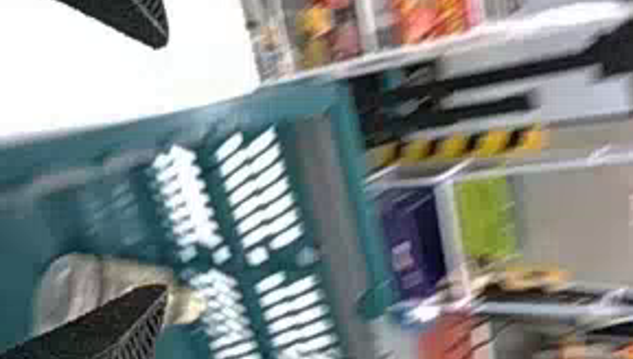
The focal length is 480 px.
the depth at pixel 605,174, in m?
Close to 1.788 meters.
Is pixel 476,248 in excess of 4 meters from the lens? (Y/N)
N
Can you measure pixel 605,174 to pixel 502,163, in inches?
They're about 15.9 inches apart.
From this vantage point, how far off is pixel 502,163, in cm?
That's 200.6 centimeters.
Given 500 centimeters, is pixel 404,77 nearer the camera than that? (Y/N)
Y
